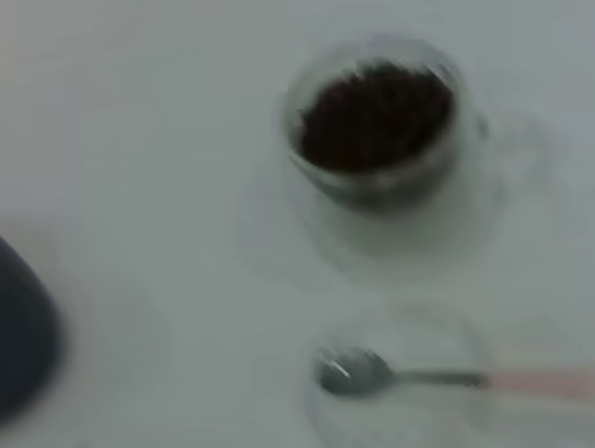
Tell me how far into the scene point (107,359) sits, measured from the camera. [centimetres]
approx. 63.1 centimetres
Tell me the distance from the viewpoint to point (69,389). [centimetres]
approx. 62.7 centimetres
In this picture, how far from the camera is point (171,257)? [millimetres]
approx. 659 millimetres
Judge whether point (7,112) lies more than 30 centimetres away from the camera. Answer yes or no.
yes
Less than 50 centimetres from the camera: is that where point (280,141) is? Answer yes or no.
no
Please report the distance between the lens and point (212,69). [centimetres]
approx. 72.9 centimetres
